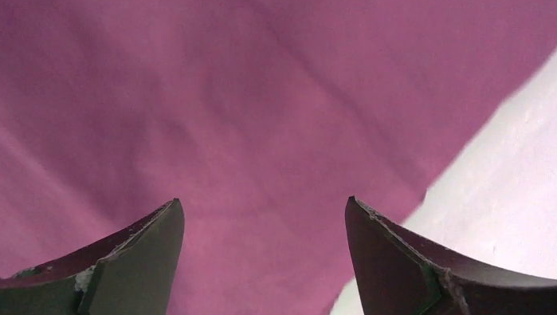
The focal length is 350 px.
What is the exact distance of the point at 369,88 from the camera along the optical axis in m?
0.236

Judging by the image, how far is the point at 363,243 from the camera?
0.122 meters

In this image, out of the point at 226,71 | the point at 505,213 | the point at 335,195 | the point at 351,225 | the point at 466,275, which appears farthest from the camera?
the point at 505,213

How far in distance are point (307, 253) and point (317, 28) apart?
0.179 meters

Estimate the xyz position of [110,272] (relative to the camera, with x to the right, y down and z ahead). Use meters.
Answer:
(-0.039, 0.027, 0.077)

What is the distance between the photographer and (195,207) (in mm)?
215

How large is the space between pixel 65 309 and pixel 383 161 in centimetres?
25.1

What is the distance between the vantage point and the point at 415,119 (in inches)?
10.70

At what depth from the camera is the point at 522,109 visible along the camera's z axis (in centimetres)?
33.4

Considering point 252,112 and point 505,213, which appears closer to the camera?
point 252,112

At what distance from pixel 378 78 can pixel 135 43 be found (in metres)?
0.153

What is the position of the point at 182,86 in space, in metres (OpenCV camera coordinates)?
(-0.050, -0.037, 0.178)

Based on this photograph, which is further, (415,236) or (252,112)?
(252,112)

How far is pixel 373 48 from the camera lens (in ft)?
0.730

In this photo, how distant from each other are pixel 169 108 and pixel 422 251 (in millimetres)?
140

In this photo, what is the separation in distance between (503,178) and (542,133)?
51 mm

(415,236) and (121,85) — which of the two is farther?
(121,85)

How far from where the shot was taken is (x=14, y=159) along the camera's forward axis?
0.156 meters

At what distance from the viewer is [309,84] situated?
0.697ft

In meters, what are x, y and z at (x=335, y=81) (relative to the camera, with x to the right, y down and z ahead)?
(0.036, -0.048, 0.220)

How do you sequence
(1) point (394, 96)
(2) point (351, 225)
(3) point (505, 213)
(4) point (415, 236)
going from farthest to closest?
(3) point (505, 213)
(1) point (394, 96)
(2) point (351, 225)
(4) point (415, 236)

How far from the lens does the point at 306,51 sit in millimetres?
201

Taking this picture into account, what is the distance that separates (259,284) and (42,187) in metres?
0.174
